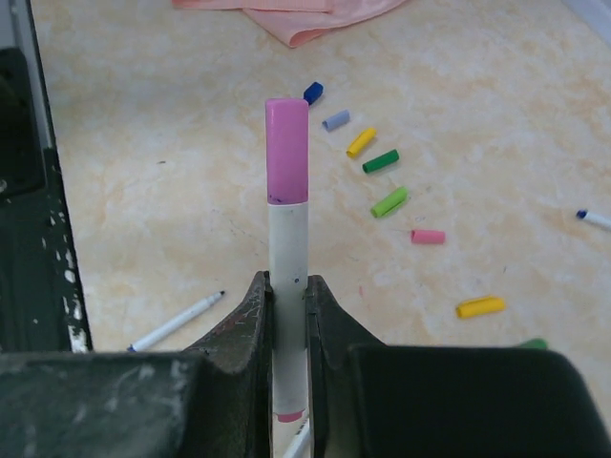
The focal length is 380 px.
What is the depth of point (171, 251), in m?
0.338
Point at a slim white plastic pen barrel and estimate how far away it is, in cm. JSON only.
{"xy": [287, 239], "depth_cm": 11.8}
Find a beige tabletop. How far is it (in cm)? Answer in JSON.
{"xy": [143, 192], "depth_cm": 36.2}
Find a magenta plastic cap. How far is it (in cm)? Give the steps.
Position in the image: (285, 152)
Endpoints: (286, 98), (286, 203)
Apparent size = 203 − 98 = 105 px
True size ≈ 3.0 cm
Depth = focal length × true size ÷ apparent size = 380 × 3.0 ÷ 105 = 10.9 cm
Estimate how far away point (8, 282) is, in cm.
31.1
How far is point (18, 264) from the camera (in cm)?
31.9
